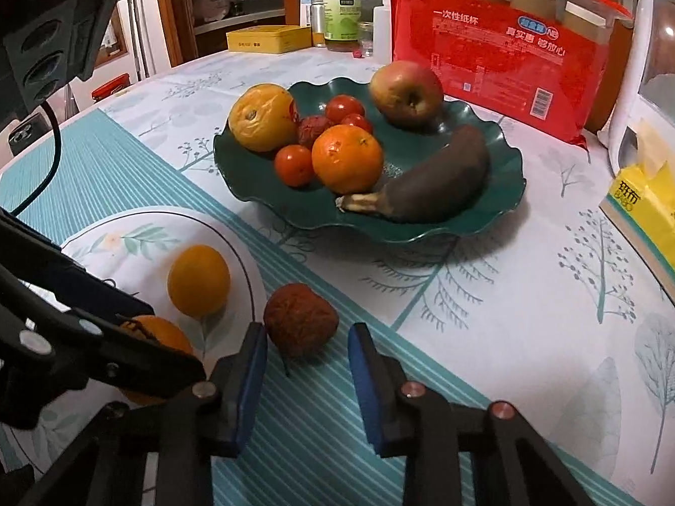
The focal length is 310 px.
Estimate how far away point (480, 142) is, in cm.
19.0
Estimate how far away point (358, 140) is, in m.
0.174
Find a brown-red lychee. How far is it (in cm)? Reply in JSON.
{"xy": [301, 319], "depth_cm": 11.6}
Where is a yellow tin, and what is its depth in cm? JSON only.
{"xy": [267, 39], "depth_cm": 50.9}
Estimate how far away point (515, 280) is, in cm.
15.0
